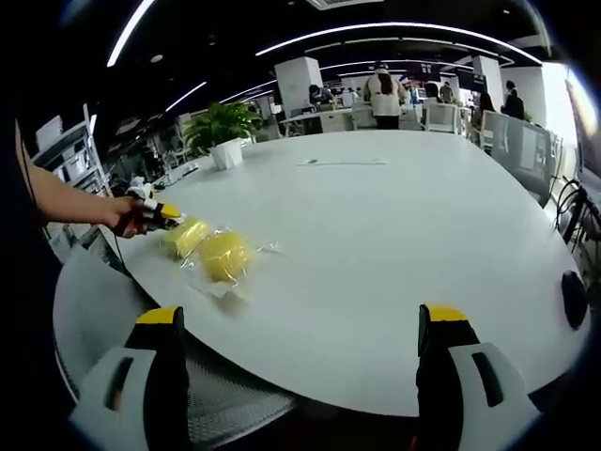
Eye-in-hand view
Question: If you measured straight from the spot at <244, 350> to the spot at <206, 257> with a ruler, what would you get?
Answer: I get 15.0 cm.

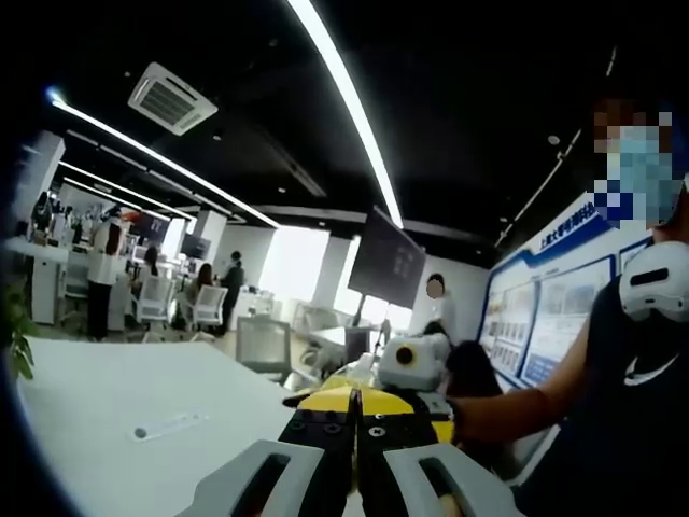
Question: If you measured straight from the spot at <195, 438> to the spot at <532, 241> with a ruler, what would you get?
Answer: I get 343.2 cm.

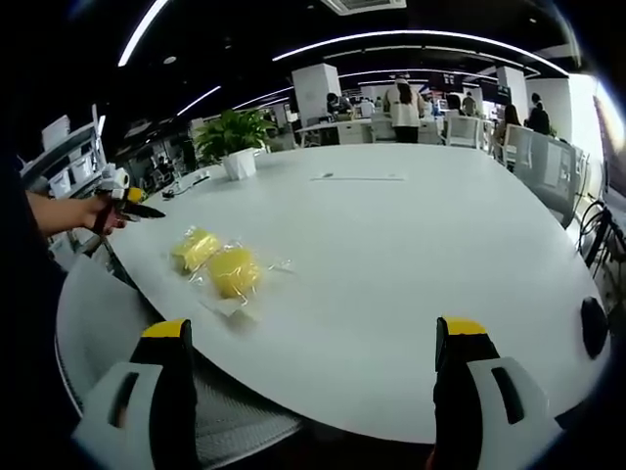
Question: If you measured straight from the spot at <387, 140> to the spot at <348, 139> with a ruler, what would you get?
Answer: I get 63.6 cm.

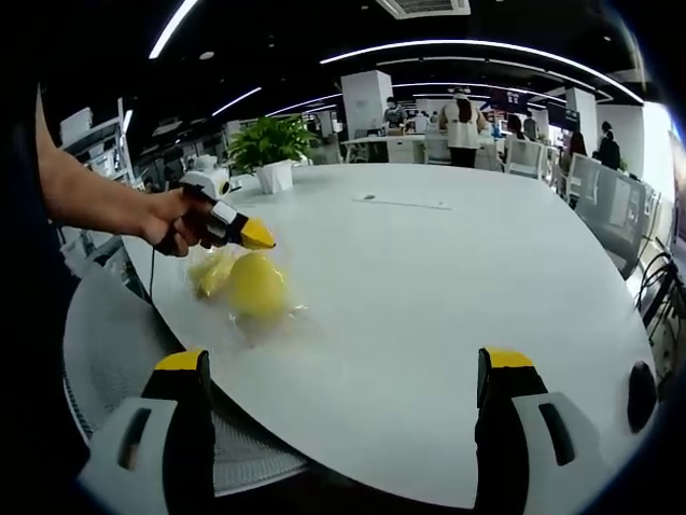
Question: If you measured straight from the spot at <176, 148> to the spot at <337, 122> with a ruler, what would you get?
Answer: I get 474.9 cm.

